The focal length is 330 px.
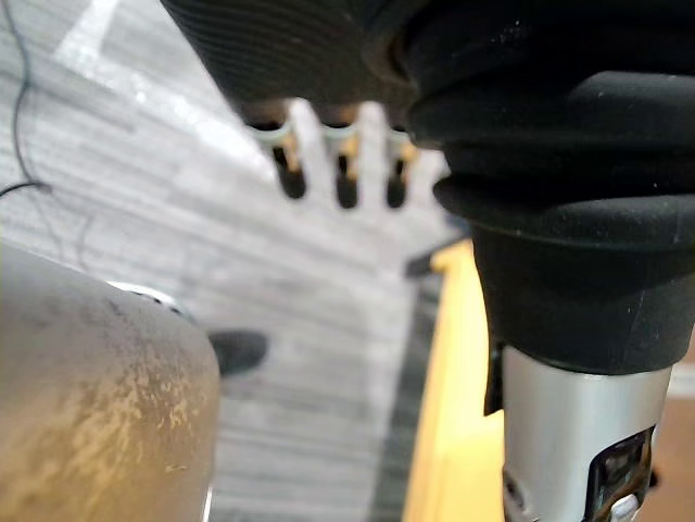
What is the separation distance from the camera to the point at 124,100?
50.2 cm

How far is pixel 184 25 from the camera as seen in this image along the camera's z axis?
7.9cm

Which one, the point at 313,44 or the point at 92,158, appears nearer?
the point at 313,44

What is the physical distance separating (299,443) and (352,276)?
28.7cm

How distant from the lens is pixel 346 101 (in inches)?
4.23

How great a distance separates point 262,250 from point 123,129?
270 millimetres

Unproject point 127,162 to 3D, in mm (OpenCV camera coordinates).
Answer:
(-345, -165, 488)

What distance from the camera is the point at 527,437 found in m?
0.068

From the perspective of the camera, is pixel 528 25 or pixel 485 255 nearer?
pixel 528 25

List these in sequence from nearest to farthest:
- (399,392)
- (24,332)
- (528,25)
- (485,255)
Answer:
1. (528,25)
2. (485,255)
3. (24,332)
4. (399,392)

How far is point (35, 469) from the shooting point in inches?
3.07

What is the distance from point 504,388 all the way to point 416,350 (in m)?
0.587

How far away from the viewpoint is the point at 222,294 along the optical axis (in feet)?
1.657

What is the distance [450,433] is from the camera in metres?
0.426

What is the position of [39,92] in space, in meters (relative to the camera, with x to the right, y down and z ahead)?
(-0.452, -0.255, 0.456)

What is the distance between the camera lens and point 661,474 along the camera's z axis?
1.082 ft

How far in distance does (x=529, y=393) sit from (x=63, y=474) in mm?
116

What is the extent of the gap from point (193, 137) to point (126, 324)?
505mm

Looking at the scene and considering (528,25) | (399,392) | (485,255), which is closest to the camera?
(528,25)

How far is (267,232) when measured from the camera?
558 mm

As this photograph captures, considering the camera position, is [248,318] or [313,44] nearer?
[313,44]

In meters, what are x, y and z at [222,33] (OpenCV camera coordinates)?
(-0.032, -0.057, 0.077)

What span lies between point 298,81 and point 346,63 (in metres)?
0.018
